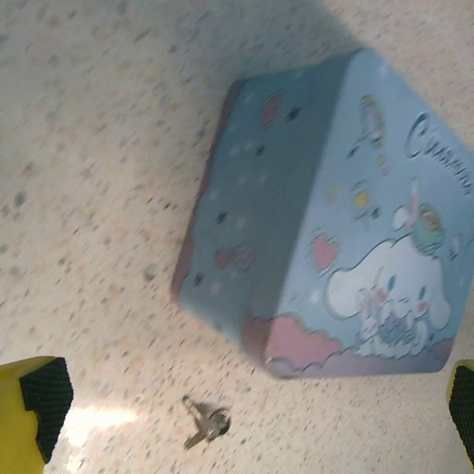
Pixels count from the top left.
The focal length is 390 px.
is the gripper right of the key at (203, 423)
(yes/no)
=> yes
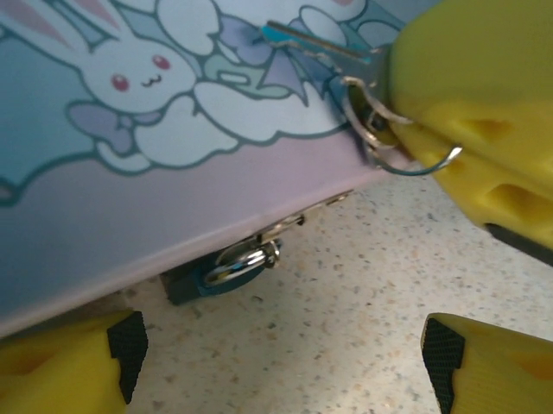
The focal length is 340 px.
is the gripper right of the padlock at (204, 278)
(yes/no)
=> yes
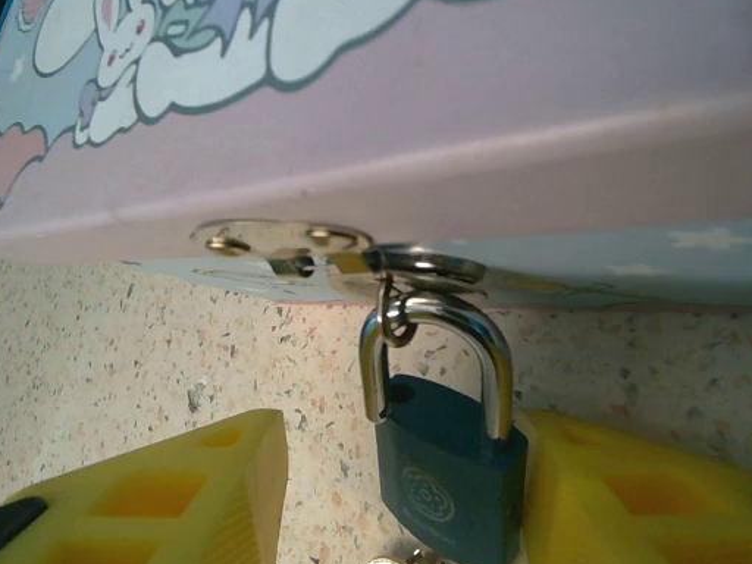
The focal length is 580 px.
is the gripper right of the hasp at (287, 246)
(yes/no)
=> yes
